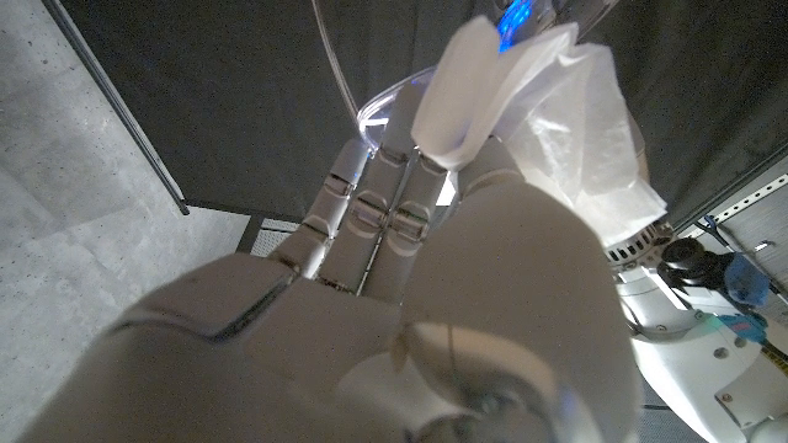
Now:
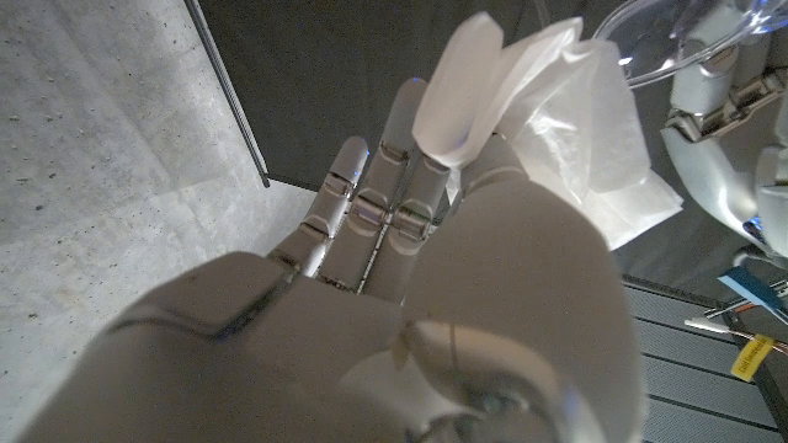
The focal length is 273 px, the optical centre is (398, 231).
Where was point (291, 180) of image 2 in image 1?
[214, 205]
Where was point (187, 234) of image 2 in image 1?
[85, 279]
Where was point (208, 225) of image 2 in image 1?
[114, 265]
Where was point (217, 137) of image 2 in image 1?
[116, 165]
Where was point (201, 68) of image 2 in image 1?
[85, 90]
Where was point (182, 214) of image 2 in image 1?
[76, 257]
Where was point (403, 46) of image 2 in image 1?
[312, 67]
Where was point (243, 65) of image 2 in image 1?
[139, 87]
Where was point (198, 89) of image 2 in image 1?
[84, 113]
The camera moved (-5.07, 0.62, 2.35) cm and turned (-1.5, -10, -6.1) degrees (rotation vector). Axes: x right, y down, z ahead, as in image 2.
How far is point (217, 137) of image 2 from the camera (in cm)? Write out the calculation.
Match in image 1: (116, 165)
Lens distortion: small
With the camera's turn undone = (116, 165) rotated by (1.5, 10, 6.1) degrees = (206, 144)
Disparity in x = 206 - 217 = -11 px
Pixels from centre = 206 - 398 = -192 px
Depth = (focal length * move right - pixels from centre * move ahead) / disparity = (273 * (-5.07) - (-192) * 2.35) / (-11) = (-1384.11 - (-451.2)) / (-11) = -932.91 / (-11) = 84.8 cm
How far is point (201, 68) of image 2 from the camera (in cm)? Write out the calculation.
Match in image 1: (85, 90)
Lens distortion: small, but non-square pixels can throw off triangulation
Depth ≈ 71.9 cm
